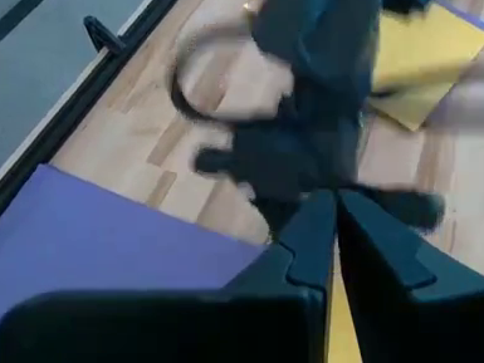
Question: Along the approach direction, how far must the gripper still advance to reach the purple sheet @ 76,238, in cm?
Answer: 27.1 cm

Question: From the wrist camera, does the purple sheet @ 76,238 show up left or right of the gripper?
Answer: left

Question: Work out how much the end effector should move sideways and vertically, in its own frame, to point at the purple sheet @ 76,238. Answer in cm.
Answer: left 25.0 cm, down 18.8 cm

